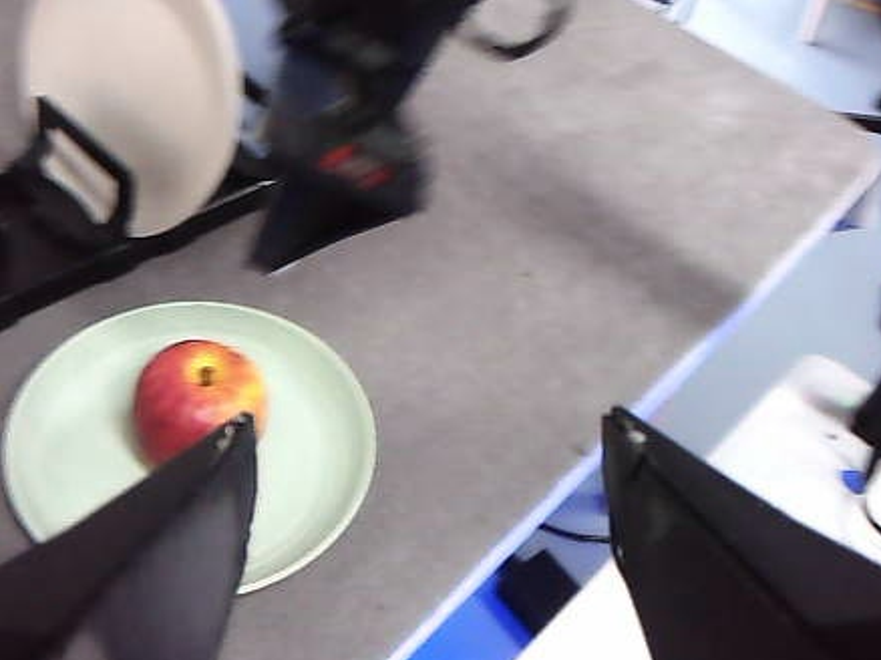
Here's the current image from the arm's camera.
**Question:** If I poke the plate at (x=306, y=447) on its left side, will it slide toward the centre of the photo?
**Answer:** Yes

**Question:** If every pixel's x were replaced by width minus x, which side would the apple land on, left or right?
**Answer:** Right

